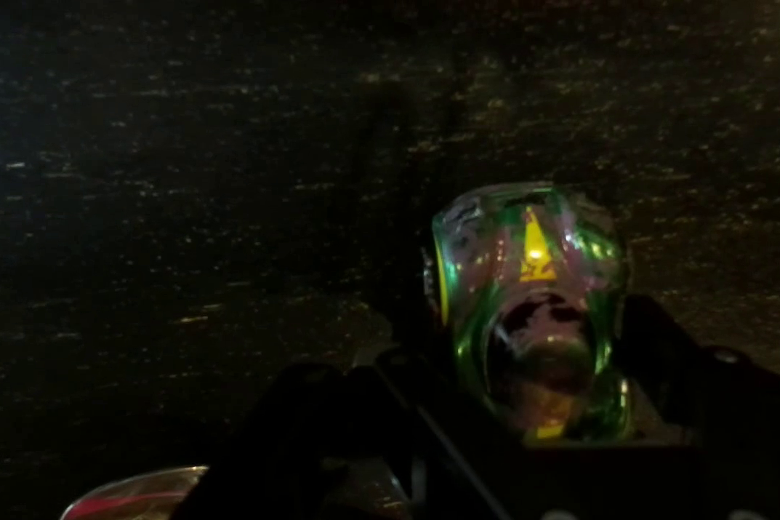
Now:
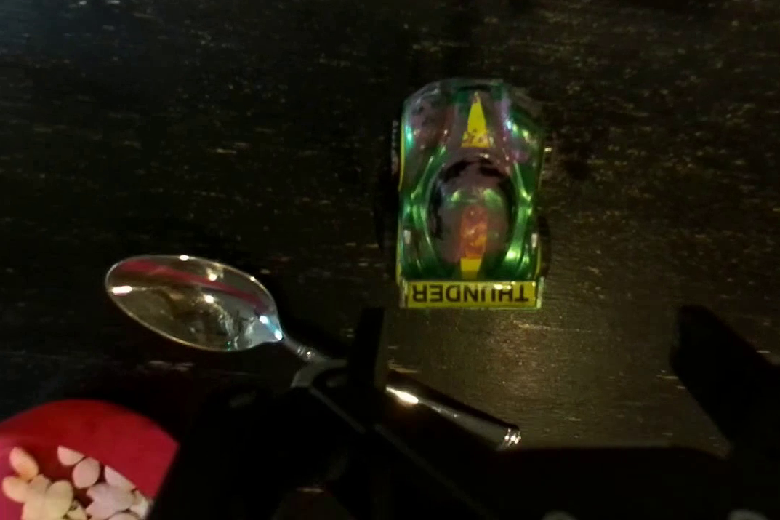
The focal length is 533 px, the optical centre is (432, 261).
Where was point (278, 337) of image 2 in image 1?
out of view
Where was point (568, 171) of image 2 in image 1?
hidden
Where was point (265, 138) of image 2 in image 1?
[242, 293]
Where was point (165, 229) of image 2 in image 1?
[128, 431]
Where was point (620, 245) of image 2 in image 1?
[686, 326]
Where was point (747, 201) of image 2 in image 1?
out of view
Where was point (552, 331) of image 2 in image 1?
hidden
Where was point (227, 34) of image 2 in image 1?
[172, 178]
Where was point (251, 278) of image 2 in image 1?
hidden
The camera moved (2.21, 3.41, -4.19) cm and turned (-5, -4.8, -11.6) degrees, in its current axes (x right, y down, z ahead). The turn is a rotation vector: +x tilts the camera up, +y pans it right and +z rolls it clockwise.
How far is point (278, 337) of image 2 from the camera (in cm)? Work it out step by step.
Same point in image 1: out of view, so can't triangulate
Estimated depth ≈ 23.4 cm
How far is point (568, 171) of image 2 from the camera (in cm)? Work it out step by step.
Same point in image 1: hidden, so can't triangulate
Estimated depth ≈ 22.0 cm
